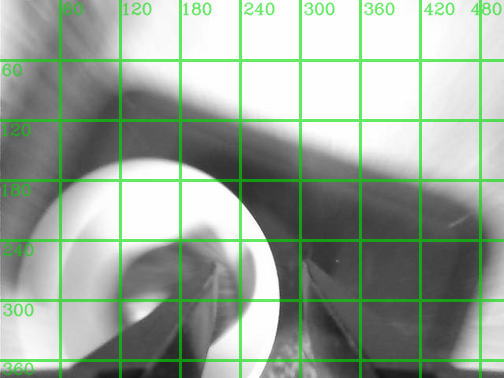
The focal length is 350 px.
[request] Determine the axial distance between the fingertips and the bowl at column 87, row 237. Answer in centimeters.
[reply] The bowl at column 87, row 237 is 6.9 cm ahead.
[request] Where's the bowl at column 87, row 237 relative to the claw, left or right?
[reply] Left, I think.
